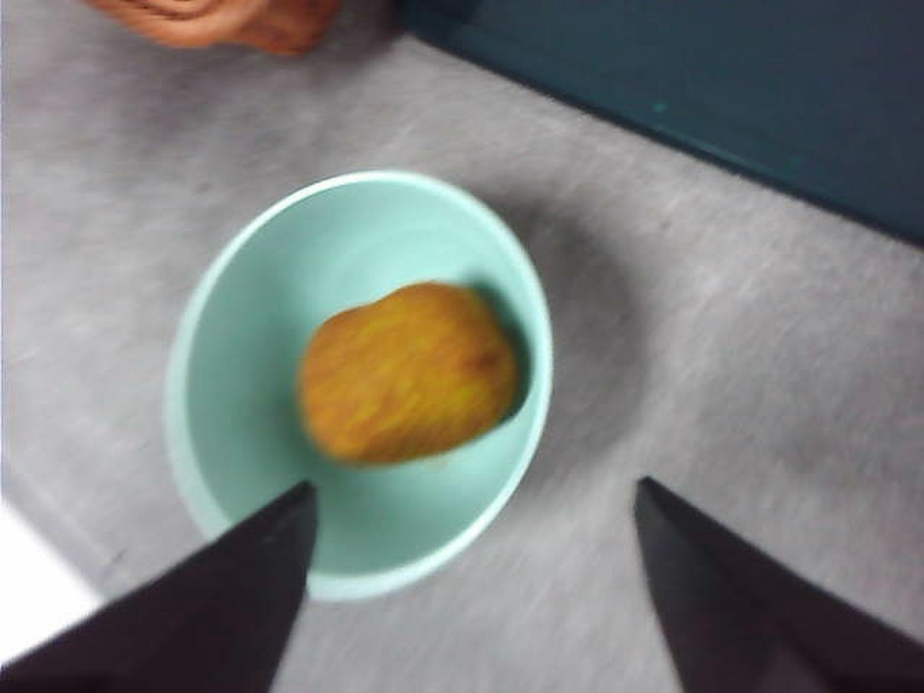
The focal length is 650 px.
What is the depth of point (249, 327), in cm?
22.1
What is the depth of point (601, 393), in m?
0.22
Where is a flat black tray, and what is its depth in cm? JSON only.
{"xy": [693, 87], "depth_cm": 22.5}
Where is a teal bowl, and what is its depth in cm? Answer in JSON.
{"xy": [230, 332], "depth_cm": 21.7}
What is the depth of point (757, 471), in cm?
20.2
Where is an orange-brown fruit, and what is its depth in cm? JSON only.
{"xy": [409, 374], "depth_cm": 19.5}
